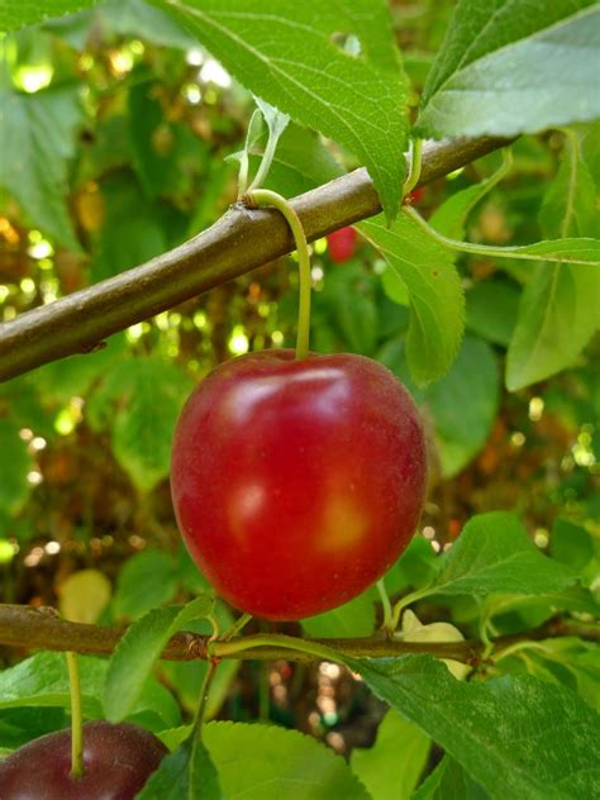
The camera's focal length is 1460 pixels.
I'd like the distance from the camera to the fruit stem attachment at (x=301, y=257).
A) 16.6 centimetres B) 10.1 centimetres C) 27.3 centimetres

A

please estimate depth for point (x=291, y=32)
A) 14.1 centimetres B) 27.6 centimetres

A

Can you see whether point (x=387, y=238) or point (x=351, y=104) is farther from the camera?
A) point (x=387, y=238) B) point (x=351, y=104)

A

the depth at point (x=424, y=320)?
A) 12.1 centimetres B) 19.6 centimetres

B

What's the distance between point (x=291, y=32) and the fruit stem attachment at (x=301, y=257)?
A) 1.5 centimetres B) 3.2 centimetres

B

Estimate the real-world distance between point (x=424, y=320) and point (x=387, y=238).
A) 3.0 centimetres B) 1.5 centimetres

B

